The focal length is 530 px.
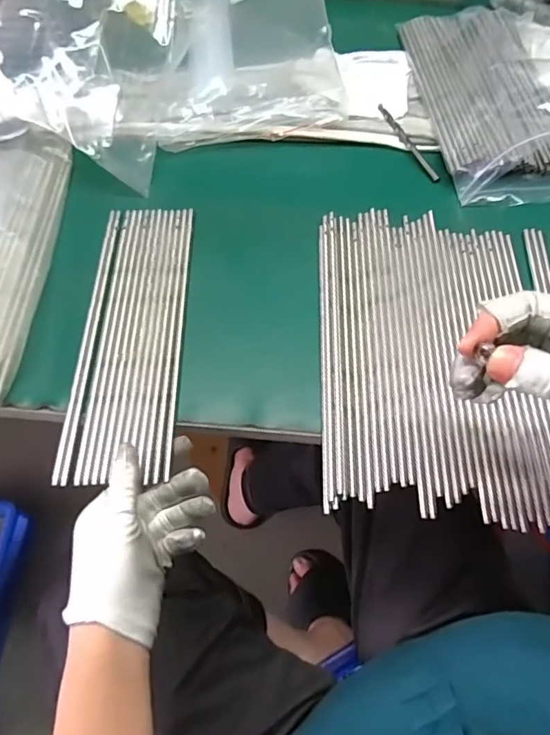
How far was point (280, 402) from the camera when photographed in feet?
1.350

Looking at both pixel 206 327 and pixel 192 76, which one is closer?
pixel 206 327

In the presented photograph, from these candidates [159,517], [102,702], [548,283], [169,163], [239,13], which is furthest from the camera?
[239,13]

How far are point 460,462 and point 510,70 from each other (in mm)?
419

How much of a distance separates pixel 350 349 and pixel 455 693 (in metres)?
0.236

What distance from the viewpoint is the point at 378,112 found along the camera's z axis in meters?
0.524

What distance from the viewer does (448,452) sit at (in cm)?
38.9

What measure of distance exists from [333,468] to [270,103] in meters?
0.368

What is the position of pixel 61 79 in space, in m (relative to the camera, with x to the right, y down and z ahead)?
(-0.200, -0.271, 0.486)

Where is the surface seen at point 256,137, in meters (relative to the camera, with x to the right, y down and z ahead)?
(-0.019, -0.233, 0.523)

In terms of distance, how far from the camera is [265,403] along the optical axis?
41.2 centimetres

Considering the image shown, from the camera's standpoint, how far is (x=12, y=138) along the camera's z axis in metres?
0.509

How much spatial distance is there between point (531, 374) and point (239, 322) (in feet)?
0.837

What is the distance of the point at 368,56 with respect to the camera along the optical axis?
577 mm

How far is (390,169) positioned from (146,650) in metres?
0.456

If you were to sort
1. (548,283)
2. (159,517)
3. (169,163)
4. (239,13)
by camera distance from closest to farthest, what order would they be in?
1. (159,517)
2. (548,283)
3. (169,163)
4. (239,13)

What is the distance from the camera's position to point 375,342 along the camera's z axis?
0.429m

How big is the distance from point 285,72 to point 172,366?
13.82 inches

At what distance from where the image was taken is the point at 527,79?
1.718ft

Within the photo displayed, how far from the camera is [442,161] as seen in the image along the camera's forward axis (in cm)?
50.1

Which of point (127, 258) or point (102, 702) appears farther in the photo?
point (127, 258)

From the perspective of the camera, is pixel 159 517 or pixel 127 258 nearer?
pixel 159 517

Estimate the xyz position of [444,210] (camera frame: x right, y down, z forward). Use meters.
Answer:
(0.164, -0.152, 0.498)
